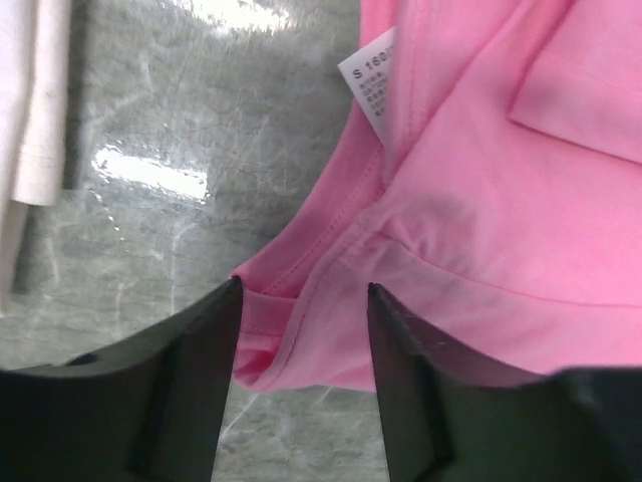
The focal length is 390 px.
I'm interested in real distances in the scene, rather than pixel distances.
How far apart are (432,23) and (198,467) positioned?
14.9 centimetres

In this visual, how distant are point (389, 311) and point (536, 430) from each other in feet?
0.230

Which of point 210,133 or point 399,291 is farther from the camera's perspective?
point 399,291

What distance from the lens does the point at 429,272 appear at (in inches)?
6.30

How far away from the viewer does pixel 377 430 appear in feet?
0.692

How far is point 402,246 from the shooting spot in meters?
0.155

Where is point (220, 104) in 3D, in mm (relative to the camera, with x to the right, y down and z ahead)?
(-35, -49, 138)

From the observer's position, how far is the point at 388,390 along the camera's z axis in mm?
106

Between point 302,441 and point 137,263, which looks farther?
point 302,441

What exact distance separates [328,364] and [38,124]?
0.138 metres

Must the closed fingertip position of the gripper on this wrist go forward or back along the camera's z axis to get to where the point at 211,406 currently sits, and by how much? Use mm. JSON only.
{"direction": "back", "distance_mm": 38}

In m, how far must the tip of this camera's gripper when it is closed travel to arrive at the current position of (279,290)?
0.016

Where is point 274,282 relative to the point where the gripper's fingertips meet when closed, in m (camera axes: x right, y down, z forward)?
(-0.013, -0.002, 0.011)

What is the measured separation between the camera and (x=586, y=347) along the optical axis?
0.600 feet

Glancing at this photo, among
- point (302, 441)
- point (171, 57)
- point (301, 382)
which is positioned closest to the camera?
point (171, 57)

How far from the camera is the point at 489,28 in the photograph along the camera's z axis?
130 mm

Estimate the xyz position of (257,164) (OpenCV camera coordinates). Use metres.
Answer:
(-0.023, -0.030, 0.148)

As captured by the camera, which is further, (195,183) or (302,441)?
(302,441)

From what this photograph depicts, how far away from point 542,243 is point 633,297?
57 millimetres

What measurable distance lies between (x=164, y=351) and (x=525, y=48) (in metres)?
0.145

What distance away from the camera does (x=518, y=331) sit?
17.5cm

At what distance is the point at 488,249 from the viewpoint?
0.519ft

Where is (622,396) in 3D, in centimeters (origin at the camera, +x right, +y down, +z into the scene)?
(2.4, 1.2, 3.1)

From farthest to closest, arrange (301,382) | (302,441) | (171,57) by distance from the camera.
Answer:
(302,441) > (301,382) > (171,57)

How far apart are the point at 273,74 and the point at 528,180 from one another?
10.3cm

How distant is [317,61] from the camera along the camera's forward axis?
5.34 inches

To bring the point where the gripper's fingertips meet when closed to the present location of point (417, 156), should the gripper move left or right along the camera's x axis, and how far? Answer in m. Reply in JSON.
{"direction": "right", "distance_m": 0.041}
